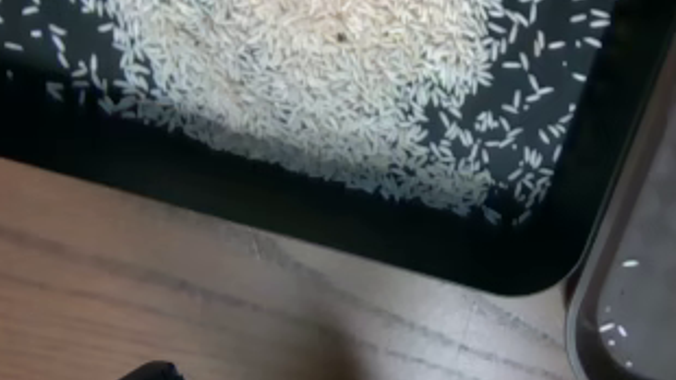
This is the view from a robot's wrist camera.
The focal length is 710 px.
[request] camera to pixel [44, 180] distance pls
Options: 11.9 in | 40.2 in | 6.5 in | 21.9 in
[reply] 11.9 in
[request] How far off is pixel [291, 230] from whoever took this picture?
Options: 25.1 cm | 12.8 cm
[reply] 25.1 cm
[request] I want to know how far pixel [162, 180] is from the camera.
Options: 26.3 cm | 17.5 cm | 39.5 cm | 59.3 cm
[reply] 26.3 cm
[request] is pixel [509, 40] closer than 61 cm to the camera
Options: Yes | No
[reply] Yes
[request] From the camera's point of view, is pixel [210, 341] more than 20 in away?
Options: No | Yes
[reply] No
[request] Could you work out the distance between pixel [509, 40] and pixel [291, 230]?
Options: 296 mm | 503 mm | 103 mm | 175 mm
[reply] 103 mm
